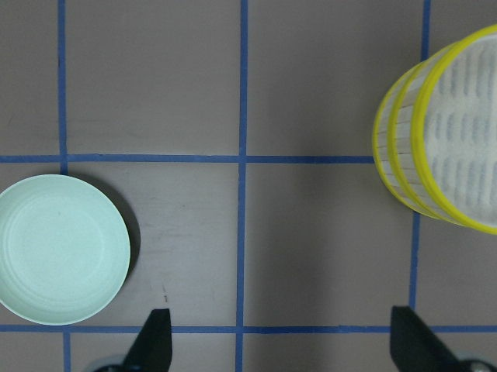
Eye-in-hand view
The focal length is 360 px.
[request] Can you confirm the pale green plate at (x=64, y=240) lies to the right of the end effector?
[reply] no
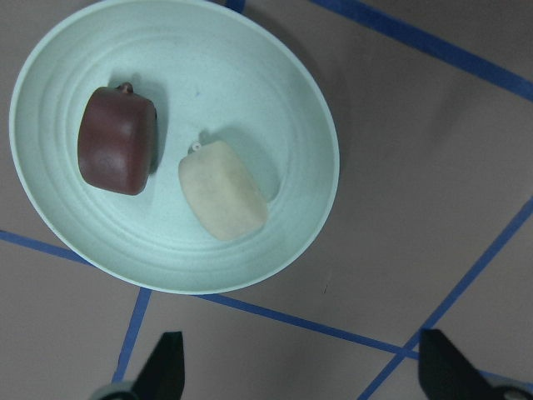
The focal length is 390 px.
[request] Can you confirm the pale green plate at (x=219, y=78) lies to the right of the end effector?
[reply] no
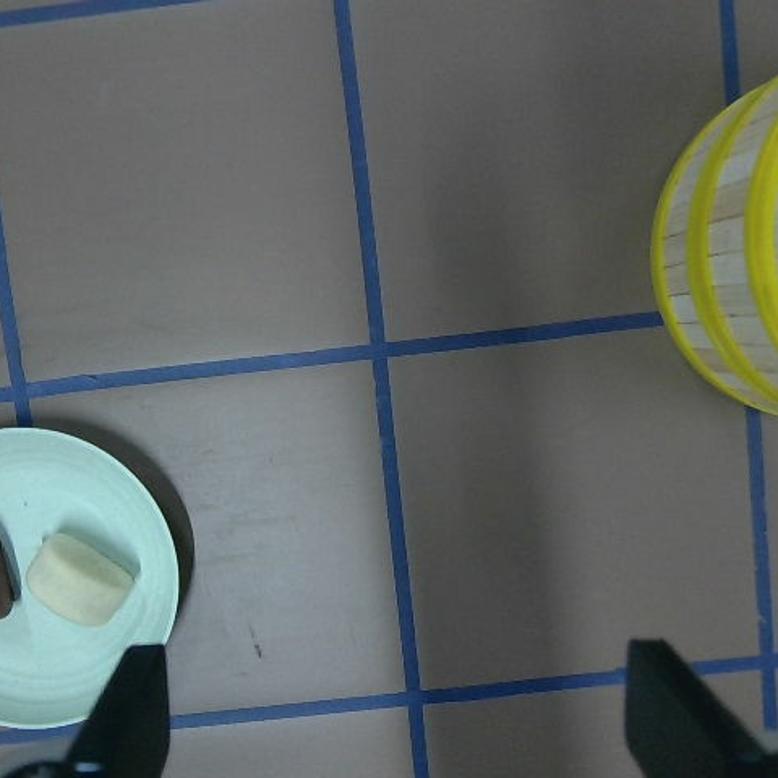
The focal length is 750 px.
[request] Can you confirm the pale green plate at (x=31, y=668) lies to the right of the end effector?
[reply] no
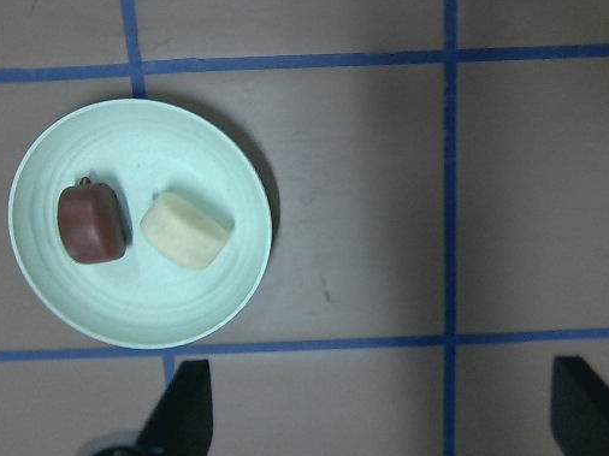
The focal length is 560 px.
[request] Can you confirm the pale green plate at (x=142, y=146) lies to the right of the end effector?
[reply] no
